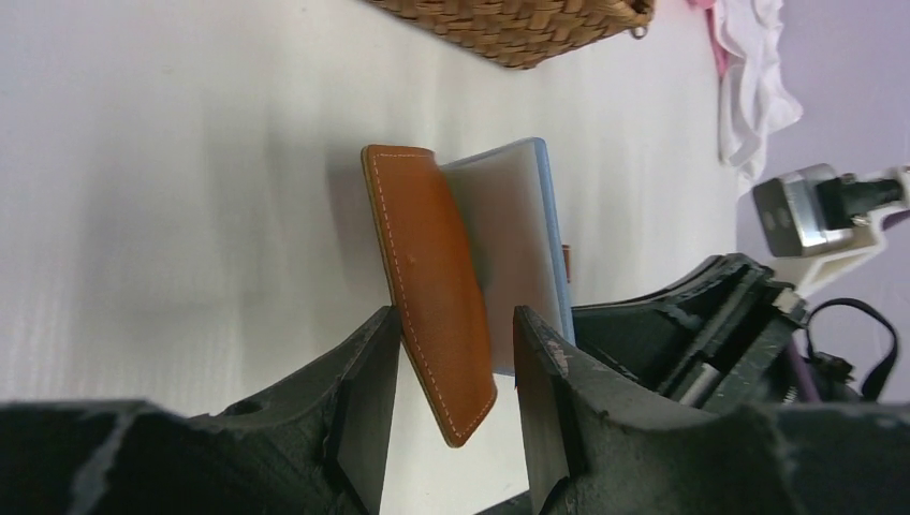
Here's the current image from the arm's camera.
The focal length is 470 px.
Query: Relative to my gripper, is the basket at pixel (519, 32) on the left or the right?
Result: Right, no doubt.
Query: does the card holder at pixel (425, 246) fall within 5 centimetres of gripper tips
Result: yes
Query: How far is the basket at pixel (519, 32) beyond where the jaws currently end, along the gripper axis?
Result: Approx. 0.145 metres.
